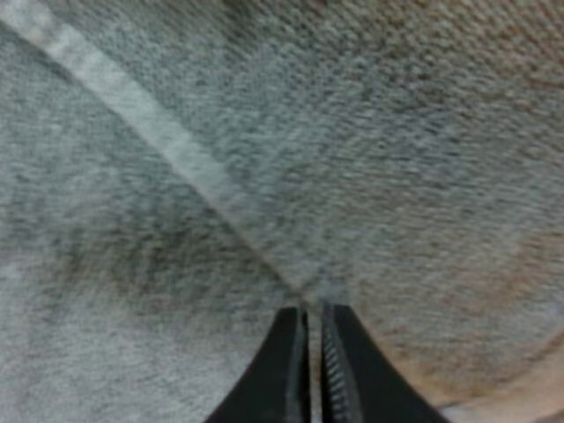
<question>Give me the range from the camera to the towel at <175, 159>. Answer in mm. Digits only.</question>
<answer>138</answer>
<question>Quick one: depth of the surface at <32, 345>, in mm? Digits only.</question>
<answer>155</answer>
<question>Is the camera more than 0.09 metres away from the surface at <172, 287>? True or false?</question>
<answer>true</answer>
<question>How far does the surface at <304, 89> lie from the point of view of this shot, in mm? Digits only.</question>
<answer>126</answer>
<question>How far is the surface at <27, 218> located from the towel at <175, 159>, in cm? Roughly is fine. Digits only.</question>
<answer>5</answer>
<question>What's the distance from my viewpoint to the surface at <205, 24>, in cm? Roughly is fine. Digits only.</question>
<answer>12</answer>
